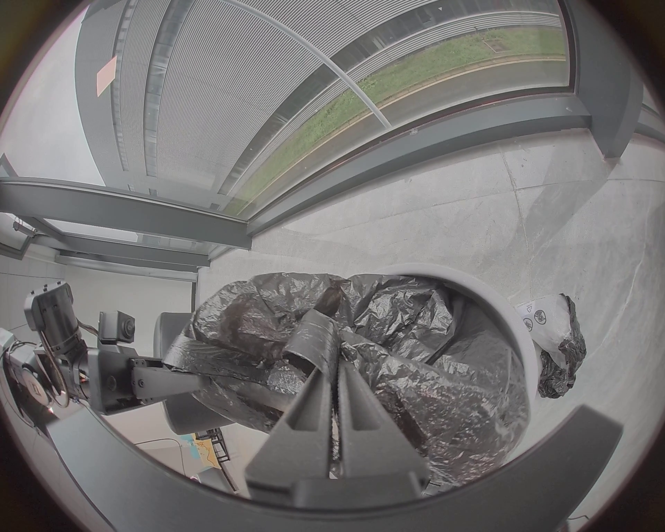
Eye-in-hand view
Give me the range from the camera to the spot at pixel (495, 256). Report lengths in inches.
The spot at pixel (495, 256) lies at roughly 10.5 inches from the camera.
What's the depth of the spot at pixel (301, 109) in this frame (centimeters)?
The spot at pixel (301, 109) has a depth from the camera of 33.5 centimeters.
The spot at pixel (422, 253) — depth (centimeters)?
The spot at pixel (422, 253) sits 37.1 centimeters from the camera.
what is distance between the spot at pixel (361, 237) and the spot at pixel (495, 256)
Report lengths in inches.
The 3D distance between the spot at pixel (361, 237) and the spot at pixel (495, 256) comes to 12.8 inches.
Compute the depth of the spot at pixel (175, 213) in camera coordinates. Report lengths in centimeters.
Looking through the camera, the spot at pixel (175, 213) is about 71.4 centimeters away.
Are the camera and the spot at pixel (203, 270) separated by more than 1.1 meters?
yep
